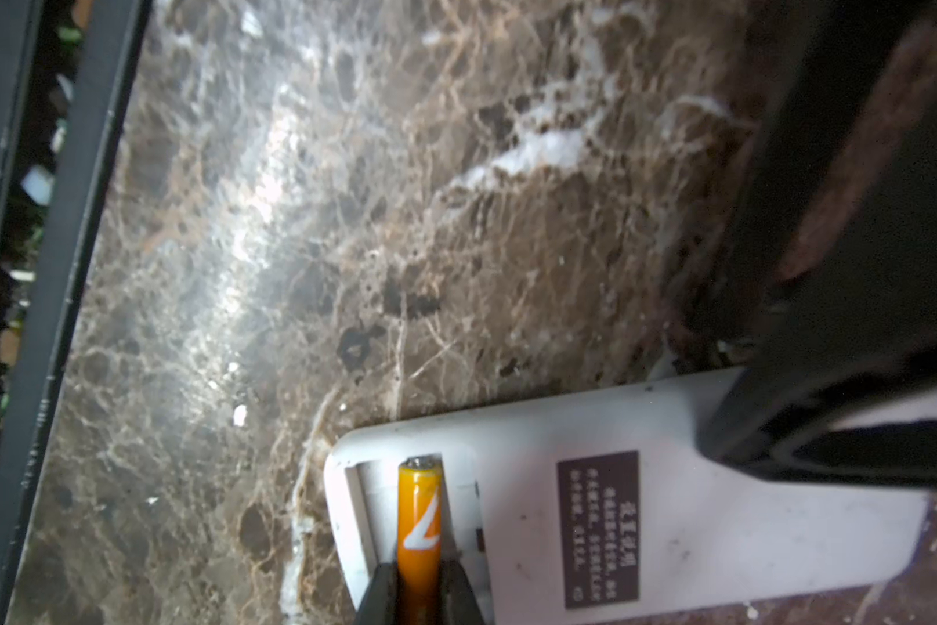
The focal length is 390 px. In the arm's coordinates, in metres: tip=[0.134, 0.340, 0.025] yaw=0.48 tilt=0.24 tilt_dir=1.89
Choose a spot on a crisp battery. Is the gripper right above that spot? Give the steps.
Crisp battery: at (419, 531)
Going straight down, the gripper lands at: (409, 586)
Offset right in the image ≈ 0.002 m
Offset up in the image ≈ 0.019 m
Image right, in the arm's axes = (cos(yaw), sin(yaw)) = (cos(0.48), sin(0.48)) = (0.887, 0.462)
Image up, in the arm's axes = (-sin(yaw), cos(yaw)) = (-0.462, 0.887)
Move = offset right · image right + offset up · image up = 0.002 · (0.887, 0.462) + 0.019 · (-0.462, 0.887) = (-0.007, 0.018) m
Target = tip + move = (0.134, 0.340) + (-0.007, 0.018) = (0.127, 0.358) m
Distance to move = √((-0.007)² + 0.018²) = 0.019 m
Lined up (within 0.02 m)? 0.019 < 0.02, so yes
